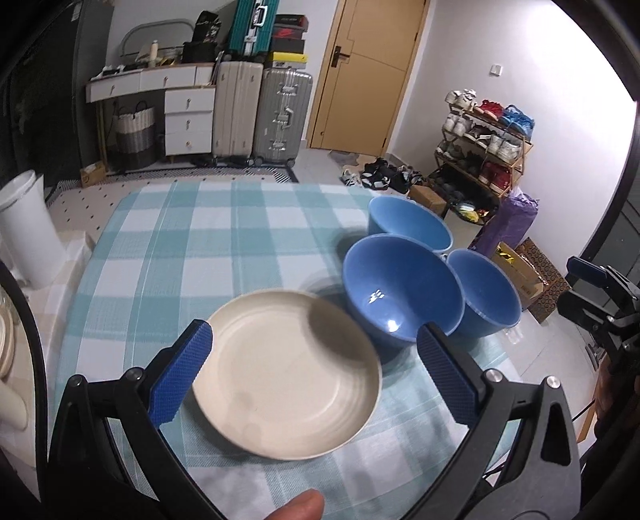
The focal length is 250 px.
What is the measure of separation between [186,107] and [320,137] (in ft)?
4.829

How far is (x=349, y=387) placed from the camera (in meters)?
0.282

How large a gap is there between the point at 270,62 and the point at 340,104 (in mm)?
989

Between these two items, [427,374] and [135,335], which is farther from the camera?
[427,374]

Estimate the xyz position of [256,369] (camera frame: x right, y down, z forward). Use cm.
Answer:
(-7.3, 15.3, 28.5)

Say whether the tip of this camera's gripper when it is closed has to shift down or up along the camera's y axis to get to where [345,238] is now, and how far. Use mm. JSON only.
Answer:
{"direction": "up", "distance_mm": 63}

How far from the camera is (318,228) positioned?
0.560 m

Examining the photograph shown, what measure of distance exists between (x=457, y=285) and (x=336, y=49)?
8.263 ft

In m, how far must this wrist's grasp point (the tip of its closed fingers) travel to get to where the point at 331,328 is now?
0.223

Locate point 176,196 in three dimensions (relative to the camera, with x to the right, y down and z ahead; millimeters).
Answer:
(-351, -139, 549)

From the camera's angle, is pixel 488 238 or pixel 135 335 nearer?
pixel 135 335

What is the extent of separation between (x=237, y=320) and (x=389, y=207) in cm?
41.0

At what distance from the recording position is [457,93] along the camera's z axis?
1.484 m

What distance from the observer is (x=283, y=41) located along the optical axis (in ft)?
4.547

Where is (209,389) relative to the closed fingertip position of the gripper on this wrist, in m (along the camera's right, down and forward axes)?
(-0.123, 0.130, 0.109)

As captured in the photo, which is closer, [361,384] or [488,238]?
[361,384]

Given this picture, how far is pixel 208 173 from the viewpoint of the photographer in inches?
68.07

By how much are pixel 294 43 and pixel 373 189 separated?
1.452 m

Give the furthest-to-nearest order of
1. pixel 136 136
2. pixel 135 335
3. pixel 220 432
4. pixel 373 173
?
pixel 373 173
pixel 136 136
pixel 135 335
pixel 220 432

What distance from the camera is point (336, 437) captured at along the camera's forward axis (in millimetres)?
218

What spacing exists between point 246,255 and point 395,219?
342mm

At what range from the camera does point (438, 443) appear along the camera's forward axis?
0.237 m

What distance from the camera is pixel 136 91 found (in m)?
1.179

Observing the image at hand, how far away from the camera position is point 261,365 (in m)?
0.291

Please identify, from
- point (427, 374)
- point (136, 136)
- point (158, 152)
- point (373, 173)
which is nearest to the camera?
point (427, 374)

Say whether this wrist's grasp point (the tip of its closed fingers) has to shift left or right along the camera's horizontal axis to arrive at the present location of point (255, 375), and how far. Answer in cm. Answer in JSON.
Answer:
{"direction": "left", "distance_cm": 7.4}

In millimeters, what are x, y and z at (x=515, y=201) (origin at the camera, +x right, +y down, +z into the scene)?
(1328, -325, 1179)
